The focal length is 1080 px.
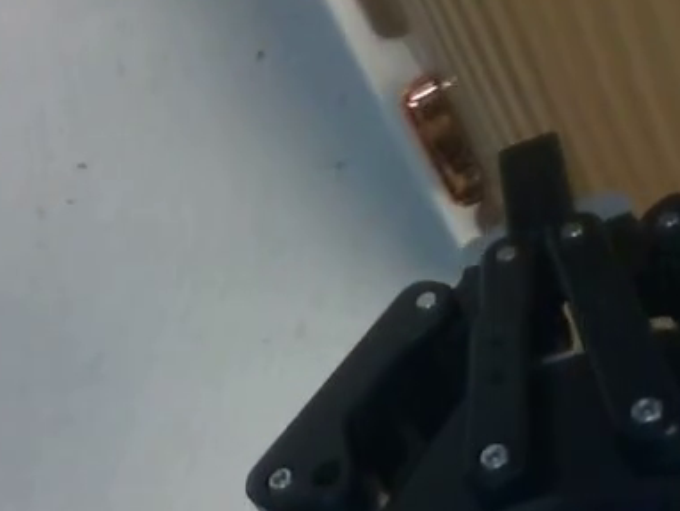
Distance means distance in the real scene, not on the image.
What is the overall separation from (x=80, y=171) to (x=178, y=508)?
192 mm

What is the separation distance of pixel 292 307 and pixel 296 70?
0.376 ft

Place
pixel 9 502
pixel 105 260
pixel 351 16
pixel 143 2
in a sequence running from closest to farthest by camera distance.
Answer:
pixel 351 16
pixel 143 2
pixel 105 260
pixel 9 502

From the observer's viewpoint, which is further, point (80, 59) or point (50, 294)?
point (50, 294)

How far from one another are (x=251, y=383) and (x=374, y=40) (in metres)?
0.25

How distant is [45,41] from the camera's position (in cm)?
44.4

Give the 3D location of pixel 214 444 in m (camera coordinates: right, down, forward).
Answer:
(-0.064, 0.096, 0.547)

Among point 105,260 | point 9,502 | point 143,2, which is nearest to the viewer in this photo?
point 143,2

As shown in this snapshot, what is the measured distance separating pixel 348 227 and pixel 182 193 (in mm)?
76

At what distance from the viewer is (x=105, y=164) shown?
18.54 inches

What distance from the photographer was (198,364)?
1.719ft

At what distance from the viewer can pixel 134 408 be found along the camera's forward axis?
0.53 meters

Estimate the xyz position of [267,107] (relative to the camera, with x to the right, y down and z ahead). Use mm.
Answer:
(-30, -62, 469)

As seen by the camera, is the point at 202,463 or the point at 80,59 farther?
the point at 202,463

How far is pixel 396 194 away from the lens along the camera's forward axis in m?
0.50

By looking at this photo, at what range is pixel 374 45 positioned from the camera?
0.32m

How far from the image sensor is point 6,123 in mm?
457

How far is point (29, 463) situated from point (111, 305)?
98mm

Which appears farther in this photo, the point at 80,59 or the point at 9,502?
the point at 9,502

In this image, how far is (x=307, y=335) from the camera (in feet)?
1.72

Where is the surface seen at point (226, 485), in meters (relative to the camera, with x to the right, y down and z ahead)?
(-0.059, 0.119, 0.560)

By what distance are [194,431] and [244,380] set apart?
0.04 metres

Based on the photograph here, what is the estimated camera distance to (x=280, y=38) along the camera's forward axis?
456 millimetres
